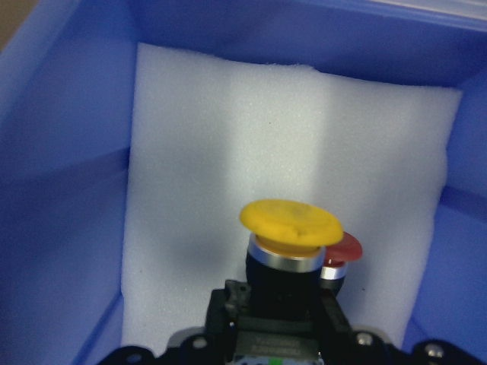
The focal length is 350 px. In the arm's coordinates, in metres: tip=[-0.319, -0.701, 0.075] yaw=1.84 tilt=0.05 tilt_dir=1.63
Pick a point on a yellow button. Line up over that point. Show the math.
Yellow button: pixel (291, 223)
Going straight down, the gripper lands at: (271, 309)
Gap right in the picture ≈ 0.008 m
Gap up in the picture ≈ 0.043 m
Picture right, in the arm's axes = (cos(yaw), sin(yaw)) = (cos(1.84), sin(1.84)) = (-0.266, 0.964)
Picture up, in the arm's axes = (-sin(yaw), cos(yaw)) = (-0.964, -0.266)
Move = gap right * picture right + gap up * picture up = 0.008 * (-0.266, 0.964) + 0.043 * (-0.964, -0.266) = (-0.044, -0.004) m
Target = tip + move = (-0.319, -0.701) + (-0.044, -0.004) = (-0.363, -0.705) m
Distance to move = sqrt((-0.044)^2 + (-0.004)^2) = 0.044 m
Lined up to begin with (within 0.02 m)? 0.044 >= 0.02, so no
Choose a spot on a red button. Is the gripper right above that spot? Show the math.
Red button: pixel (345, 250)
Going straight down, the gripper lands at: (271, 309)
Gap right in the picture ≈ 0.040 m
Gap up in the picture ≈ 0.021 m
Picture right, in the arm's axes = (cos(yaw), sin(yaw)) = (cos(1.84), sin(1.84)) = (-0.266, 0.964)
Picture up, in the arm's axes = (-sin(yaw), cos(yaw)) = (-0.964, -0.266)
Move = gap right * picture right + gap up * picture up = 0.040 * (-0.266, 0.964) + 0.021 * (-0.964, -0.266) = (-0.031, 0.033) m
Target = tip + move = (-0.319, -0.701) + (-0.031, 0.033) = (-0.350, -0.668) m
Distance to move = sqrt((-0.031)^2 + 0.033^2) = 0.045 m
Lined up (within 0.02 m)? 0.045 >= 0.02, so no
